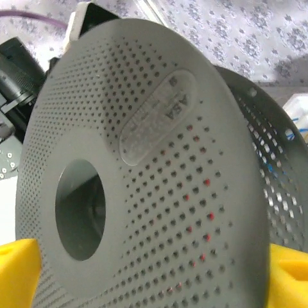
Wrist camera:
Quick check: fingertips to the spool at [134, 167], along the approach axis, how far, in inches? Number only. 0.7
